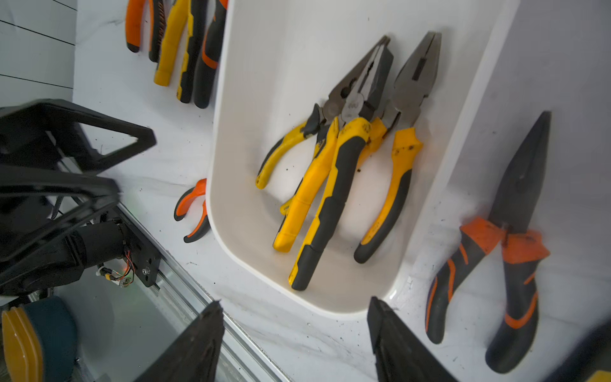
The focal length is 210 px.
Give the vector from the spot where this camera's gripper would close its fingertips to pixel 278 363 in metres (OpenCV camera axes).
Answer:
(-0.022, 0.145, 0.166)

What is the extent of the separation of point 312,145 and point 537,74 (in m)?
0.16

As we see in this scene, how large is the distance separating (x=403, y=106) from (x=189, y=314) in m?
0.39

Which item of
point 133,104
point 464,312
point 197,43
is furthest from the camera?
point 133,104

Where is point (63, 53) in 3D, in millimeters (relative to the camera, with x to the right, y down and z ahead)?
(-461, -254, 423)

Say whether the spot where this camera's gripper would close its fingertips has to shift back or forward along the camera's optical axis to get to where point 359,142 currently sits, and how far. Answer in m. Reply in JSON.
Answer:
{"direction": "forward", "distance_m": 0.052}

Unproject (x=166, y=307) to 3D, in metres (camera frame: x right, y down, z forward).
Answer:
(-0.218, 0.182, 0.360)

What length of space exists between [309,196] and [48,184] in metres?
0.16

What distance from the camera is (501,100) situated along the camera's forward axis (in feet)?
0.47

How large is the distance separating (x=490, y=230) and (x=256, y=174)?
0.645 feet

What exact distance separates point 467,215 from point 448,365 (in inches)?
4.63

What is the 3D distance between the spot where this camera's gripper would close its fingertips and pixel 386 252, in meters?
0.12

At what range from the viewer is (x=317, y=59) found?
19.5cm

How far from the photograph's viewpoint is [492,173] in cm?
14.9

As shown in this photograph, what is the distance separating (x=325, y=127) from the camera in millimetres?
186

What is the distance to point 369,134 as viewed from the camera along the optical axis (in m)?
0.15

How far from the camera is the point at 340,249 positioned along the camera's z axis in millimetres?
206

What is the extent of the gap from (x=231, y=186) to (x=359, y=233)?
12.5 centimetres

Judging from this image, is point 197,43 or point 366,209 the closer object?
point 366,209

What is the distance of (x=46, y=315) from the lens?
54.4cm

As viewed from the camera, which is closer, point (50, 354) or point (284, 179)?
point (284, 179)

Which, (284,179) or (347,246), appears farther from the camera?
(284,179)

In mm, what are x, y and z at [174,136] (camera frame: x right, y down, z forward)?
(-171, -72, 301)

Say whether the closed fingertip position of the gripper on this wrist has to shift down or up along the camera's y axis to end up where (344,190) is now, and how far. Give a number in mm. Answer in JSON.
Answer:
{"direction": "up", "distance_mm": 51}

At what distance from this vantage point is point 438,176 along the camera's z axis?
4.17 inches

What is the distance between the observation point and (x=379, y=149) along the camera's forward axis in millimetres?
179

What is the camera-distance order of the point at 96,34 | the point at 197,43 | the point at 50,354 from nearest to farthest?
the point at 197,43
the point at 96,34
the point at 50,354
